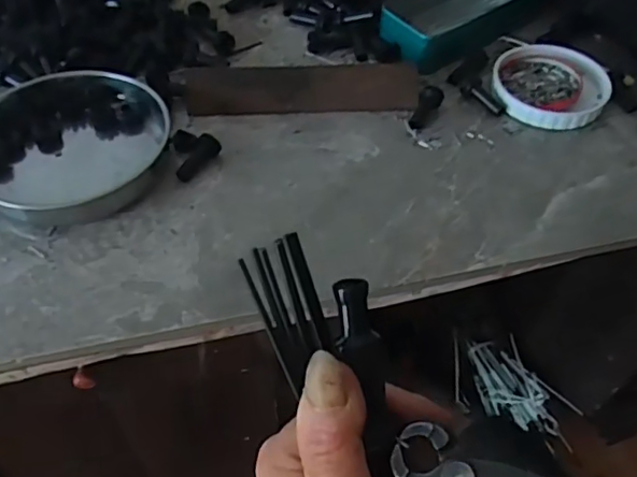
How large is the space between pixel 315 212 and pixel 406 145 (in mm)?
98

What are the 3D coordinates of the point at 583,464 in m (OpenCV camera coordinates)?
(0.471, 0.402, 1.101)

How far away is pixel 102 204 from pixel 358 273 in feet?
0.60

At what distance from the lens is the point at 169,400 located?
1.968 ft

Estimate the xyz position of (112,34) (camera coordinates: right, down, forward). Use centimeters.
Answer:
(-17.9, -17.8, 53.0)

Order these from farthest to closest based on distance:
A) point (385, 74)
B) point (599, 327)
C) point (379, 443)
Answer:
point (599, 327) → point (385, 74) → point (379, 443)

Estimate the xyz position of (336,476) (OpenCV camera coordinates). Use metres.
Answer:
(0.006, 0.084, 0.217)

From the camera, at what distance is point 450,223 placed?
1.381 ft

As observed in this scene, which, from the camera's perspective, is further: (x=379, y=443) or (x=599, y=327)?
(x=599, y=327)

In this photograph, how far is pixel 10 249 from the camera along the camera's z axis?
1.312 feet

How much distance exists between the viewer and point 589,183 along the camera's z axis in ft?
1.48

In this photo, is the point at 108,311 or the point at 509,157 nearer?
the point at 108,311

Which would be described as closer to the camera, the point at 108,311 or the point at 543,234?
the point at 108,311

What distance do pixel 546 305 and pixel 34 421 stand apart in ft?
2.58

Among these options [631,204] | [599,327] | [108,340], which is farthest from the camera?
[599,327]

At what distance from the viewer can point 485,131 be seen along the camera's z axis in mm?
484

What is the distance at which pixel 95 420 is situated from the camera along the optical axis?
0.59m

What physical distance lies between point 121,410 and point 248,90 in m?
0.33

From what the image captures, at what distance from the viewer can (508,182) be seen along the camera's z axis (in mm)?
451

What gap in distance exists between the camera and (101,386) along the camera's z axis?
57.0 centimetres

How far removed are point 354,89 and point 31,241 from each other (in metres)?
0.26

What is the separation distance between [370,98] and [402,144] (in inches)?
1.96

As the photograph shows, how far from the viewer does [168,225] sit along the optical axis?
415 mm
